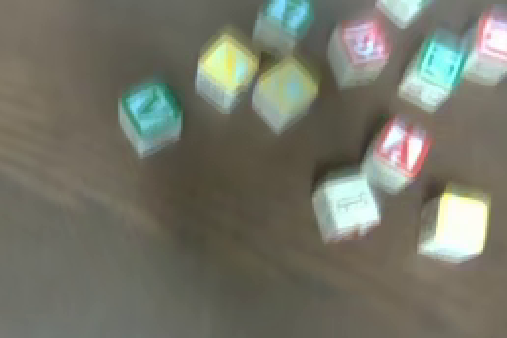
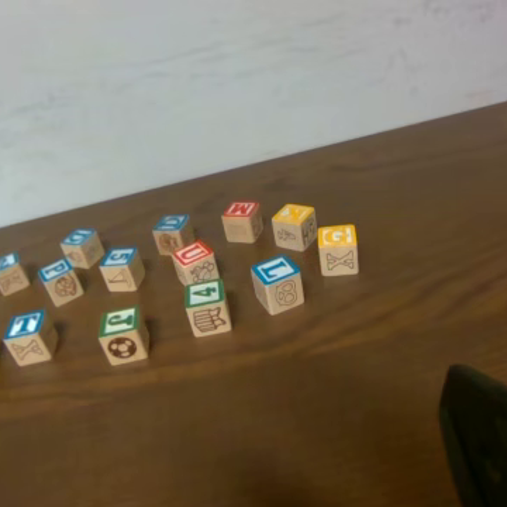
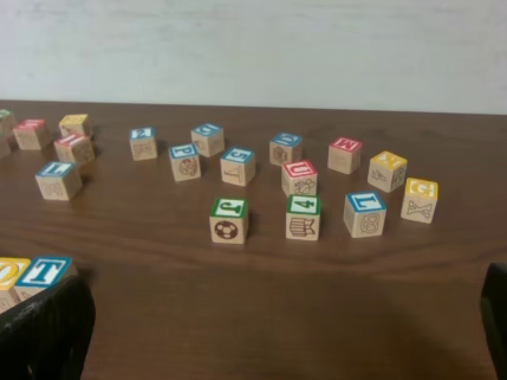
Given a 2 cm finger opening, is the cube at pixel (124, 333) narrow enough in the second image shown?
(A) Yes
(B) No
B
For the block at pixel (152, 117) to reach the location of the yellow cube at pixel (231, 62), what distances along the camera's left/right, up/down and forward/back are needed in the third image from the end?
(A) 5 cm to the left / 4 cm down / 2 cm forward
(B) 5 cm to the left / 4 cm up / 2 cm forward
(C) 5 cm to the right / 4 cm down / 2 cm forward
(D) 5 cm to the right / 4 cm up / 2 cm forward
D
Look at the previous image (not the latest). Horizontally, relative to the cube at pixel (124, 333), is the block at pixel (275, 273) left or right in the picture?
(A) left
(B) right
B
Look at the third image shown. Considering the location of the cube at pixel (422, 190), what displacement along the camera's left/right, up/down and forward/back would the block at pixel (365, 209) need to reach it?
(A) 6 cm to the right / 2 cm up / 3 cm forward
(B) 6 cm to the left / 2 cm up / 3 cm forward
A
